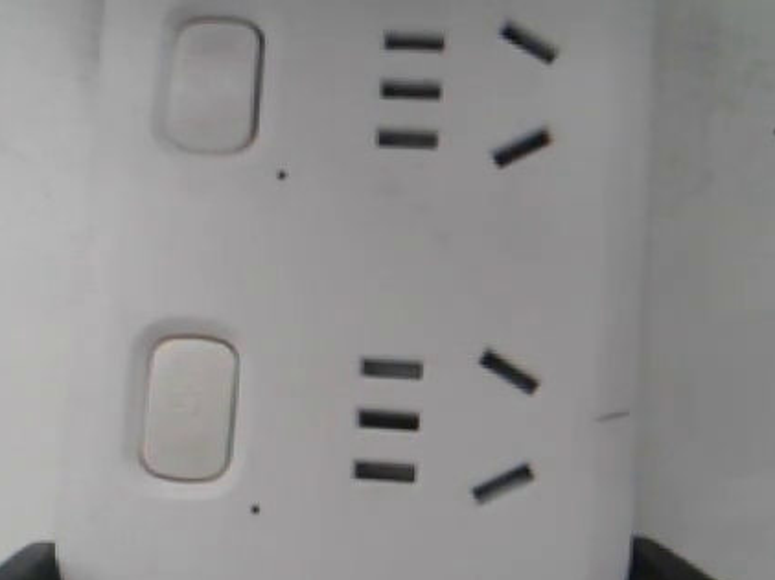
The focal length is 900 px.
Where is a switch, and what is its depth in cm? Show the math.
Location: (194, 369)
Endpoints: (183, 478), (196, 337)
Apparent size = sqrt((196 - 183)^2 + (478 - 337)^2) = 142 px
True size: about 1.8 cm
Depth = focal length * true size / apparent size = 900 * 1.8 / 142 = 11.4 cm
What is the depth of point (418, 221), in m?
0.11
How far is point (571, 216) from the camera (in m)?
0.11
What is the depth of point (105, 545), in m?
0.11
